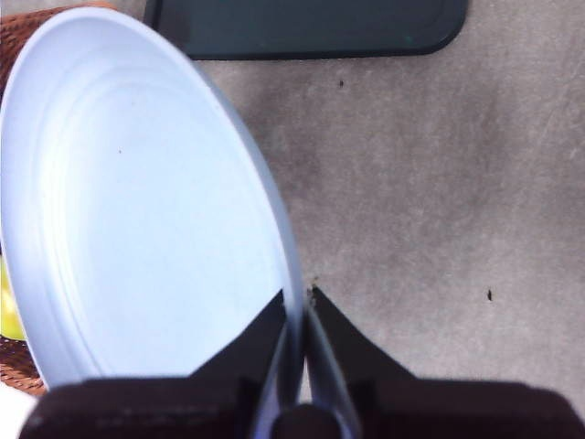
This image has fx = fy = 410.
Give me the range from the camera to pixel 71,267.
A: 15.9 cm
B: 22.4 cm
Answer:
B
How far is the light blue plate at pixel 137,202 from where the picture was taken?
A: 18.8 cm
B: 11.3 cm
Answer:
A
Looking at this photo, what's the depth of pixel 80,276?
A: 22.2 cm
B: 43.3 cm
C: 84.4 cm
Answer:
A
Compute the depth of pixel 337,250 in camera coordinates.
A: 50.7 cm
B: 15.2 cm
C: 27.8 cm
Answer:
C
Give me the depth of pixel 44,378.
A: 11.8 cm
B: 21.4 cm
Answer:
B
